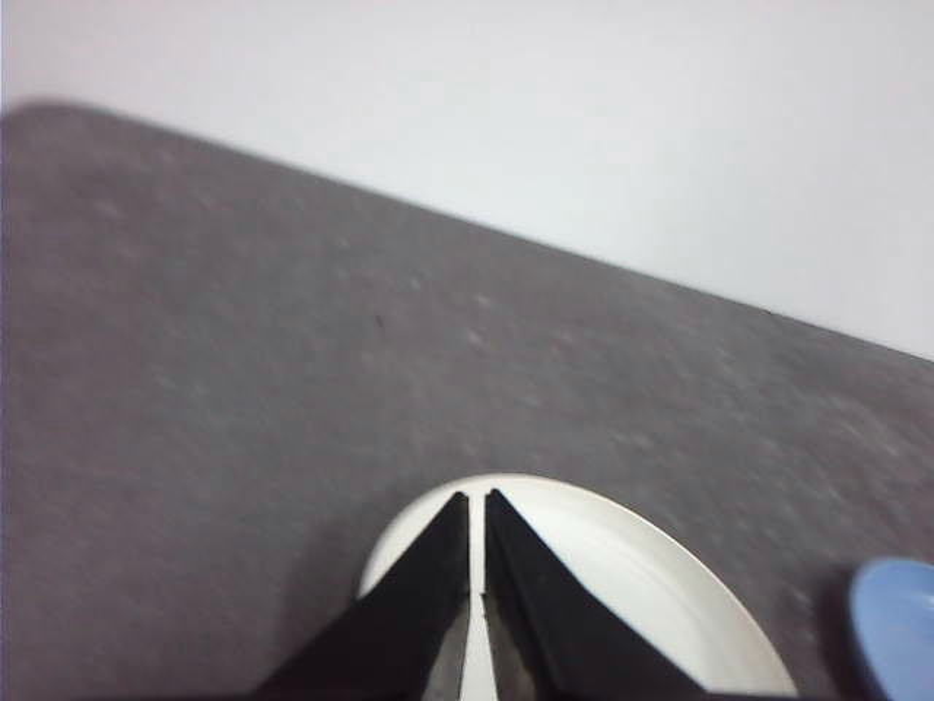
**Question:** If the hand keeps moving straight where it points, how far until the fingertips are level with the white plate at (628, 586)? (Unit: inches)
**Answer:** The white plate at (628, 586) is 7.1 in ahead.

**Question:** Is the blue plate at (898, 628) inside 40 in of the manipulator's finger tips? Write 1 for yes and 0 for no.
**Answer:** 1

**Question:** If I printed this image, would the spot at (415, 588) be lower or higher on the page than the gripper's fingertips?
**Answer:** The spot at (415, 588) is lower in the image.

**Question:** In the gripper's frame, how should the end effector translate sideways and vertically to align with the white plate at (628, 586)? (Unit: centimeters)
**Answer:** Move 7.8 cm right and 16.8 cm down.

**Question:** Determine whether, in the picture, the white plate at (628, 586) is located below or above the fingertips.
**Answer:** In the picture, the white plate at (628, 586) is below the fingertips.

